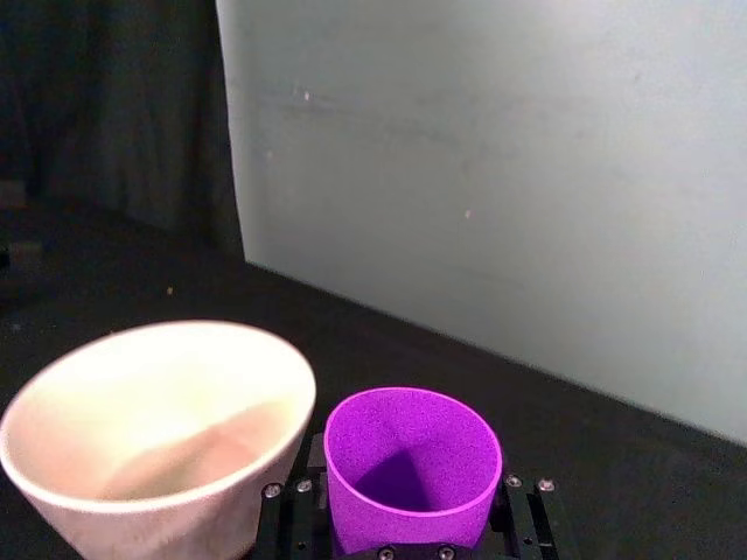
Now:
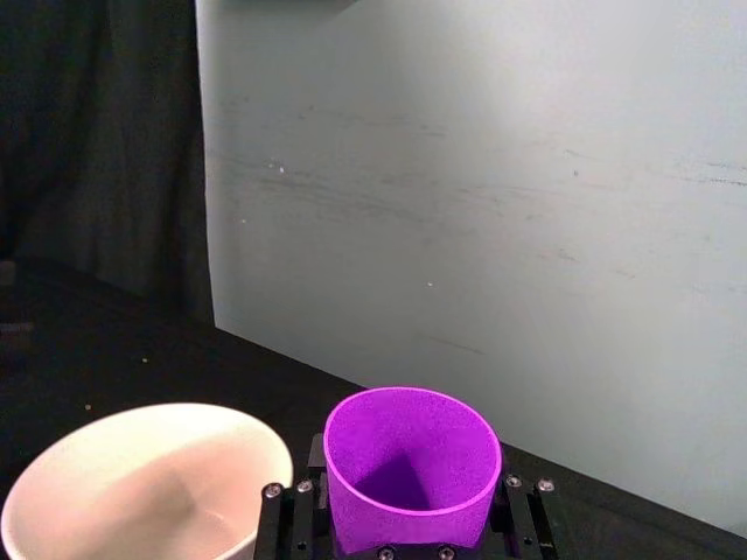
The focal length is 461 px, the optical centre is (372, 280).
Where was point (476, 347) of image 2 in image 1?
[518, 279]
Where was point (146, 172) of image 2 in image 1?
[167, 104]
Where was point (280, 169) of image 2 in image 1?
[305, 96]
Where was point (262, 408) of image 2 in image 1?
[291, 332]
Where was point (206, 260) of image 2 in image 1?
[233, 196]
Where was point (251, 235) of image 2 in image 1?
[278, 168]
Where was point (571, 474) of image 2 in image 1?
[626, 405]
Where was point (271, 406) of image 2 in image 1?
[300, 336]
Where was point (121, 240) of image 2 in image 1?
[148, 178]
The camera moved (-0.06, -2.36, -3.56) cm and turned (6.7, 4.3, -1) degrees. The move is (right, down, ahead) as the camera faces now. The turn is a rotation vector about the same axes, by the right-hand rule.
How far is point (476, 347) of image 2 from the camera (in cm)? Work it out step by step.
In image 1: (518, 279)
Lens distortion: small
Without the rotation = (518, 279) rotated by (-6.7, -4.3, 1) degrees = (481, 335)
Parallax in y = 335 − 347 = -12 px
Pixels from centre = 335 − 280 = 55 px
Depth = (focal length × move down − pixels from centre × move ahead) ÷ parallax = (461 × (-2.36) − 55 × (-3.56)) ÷ (-12) = (-1087.96 − (-195.8)) ÷ (-12) = -892.16 ÷ (-12) = 74.3 cm
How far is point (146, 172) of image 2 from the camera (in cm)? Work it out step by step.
In image 1: (167, 104)
Lens distortion: small
Without the rotation = (167, 104) rotated by (-6.7, -4.3, 1) degrees = (135, 154)
Parallax in y = 154 − 172 = -18 px
Pixels from centre = 154 − 280 = -126 px
Depth = (focal length × move down − pixels from centre × move ahead) ÷ parallax = (461 × (-2.36) − (-126) × (-3.56)) ÷ (-18) = (-1087.96 − 448.56) ÷ (-18) = -1536.52 ÷ (-18) = 85.4 cm
